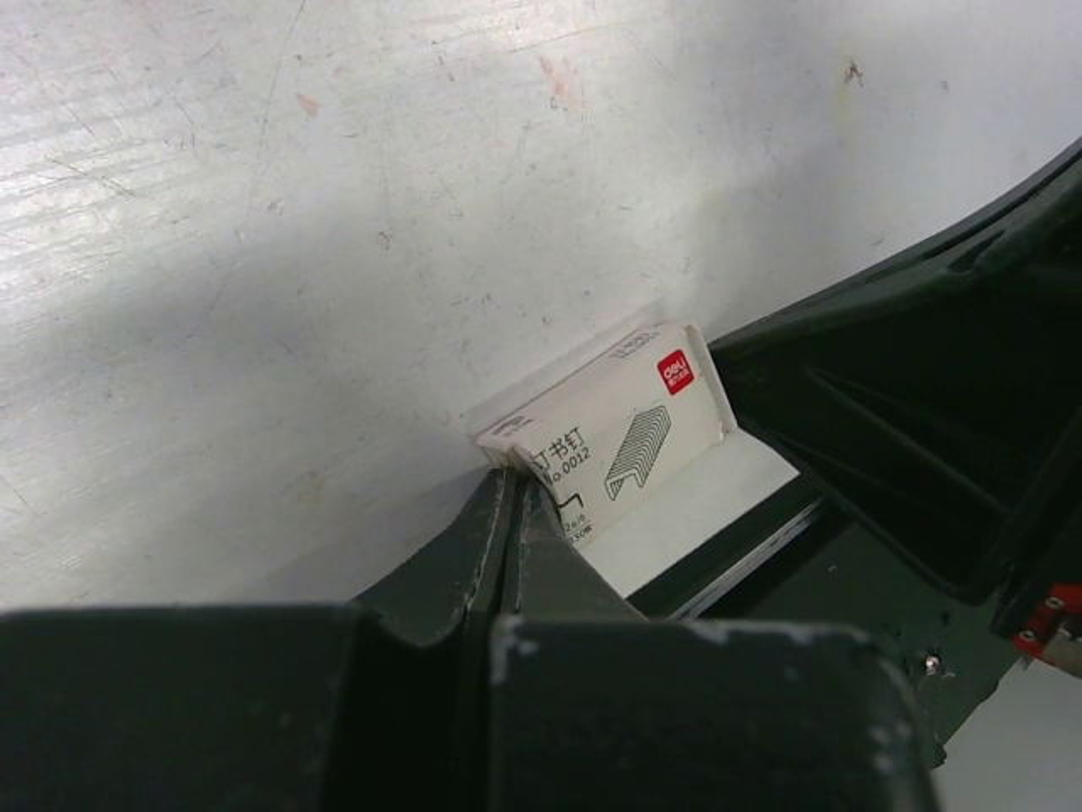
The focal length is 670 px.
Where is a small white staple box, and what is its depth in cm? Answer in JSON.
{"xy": [614, 430], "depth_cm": 14.3}
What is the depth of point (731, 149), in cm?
17.1
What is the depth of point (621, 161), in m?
0.155
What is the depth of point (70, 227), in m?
0.105
